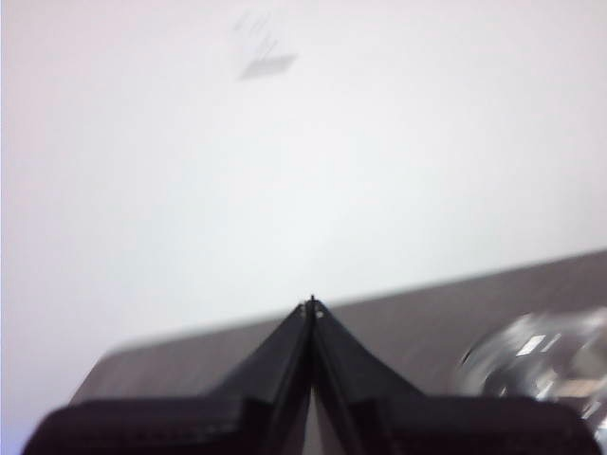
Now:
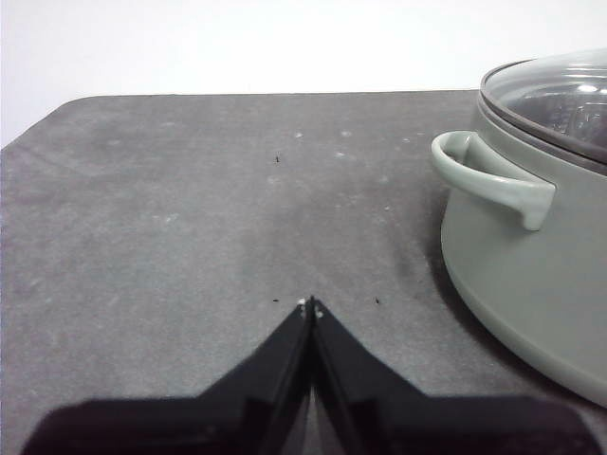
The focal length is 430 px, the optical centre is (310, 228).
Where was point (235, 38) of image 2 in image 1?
[238, 284]
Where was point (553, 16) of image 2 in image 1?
[497, 217]
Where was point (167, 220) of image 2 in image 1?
out of view
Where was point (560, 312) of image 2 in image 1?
out of view
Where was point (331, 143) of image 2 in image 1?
hidden
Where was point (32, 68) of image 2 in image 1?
[66, 341]
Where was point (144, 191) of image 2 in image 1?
out of view
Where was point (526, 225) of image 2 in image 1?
out of view
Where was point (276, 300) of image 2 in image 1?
out of view
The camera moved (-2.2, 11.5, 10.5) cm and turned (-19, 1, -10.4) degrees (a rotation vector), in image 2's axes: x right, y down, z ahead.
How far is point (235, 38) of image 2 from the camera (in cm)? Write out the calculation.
Match in image 1: (238, 284)
Lens distortion: small
Corrected for the turn = (238, 284) rotated by (19, -1, 10.4) degrees = (233, 126)
Parallax in y = 126 - 38 = 88 px
Pixels from centre = 126 - 228 = -102 px
Depth = (focal length × move down - pixels from centre × move ahead) / parallax = (430 × 11.5 - (-102) × 10.5) / 88 = (4945 - (-1071)) / 88 = 6016 / 88 = 68.4 cm
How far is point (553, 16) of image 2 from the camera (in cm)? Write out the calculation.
Match in image 1: (497, 217)
Lens distortion: small
Corrected for the turn = (497, 217) rotated by (19, -1, 10.4) degrees = (510, 105)
Parallax in y = 105 - 16 = 89 px
Pixels from centre = 105 - 228 = -123 px
Depth = (focal length × move down - pixels from centre × move ahead) / parallax = (430 × 11.5 - (-123) × 10.5) / 89 = (4945 - (-1291.5)) / 89 = 6236.5 / 89 = 70.1 cm
